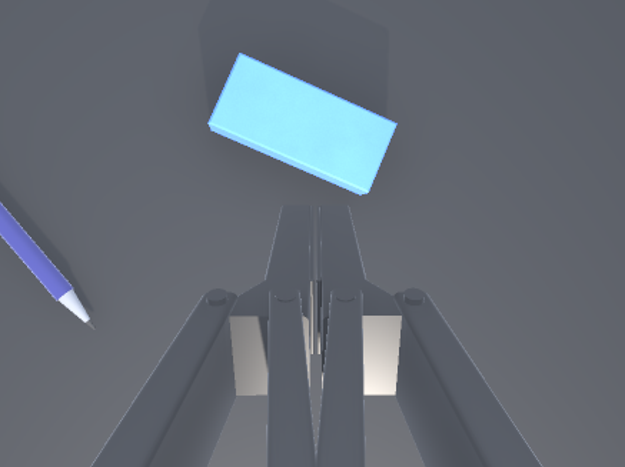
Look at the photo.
The pen near <2, 220> sits 26.9 centimeters from the camera.
The distance between the lens and the block near <302, 124> is 26.9 centimeters.
Point <411, 466> is at a depth of 30.4 centimeters.
As far as I can tell, point <326, 83> is 29.4 centimeters from the camera.
The 3D distance between point <373, 264> and the block near <302, 124> comes to 8.7 centimeters.
The direct distance between the pen near <2, 220> and point <411, 466> works out to 24.9 centimeters.
Point <491, 199> sits 30.6 centimeters from the camera.
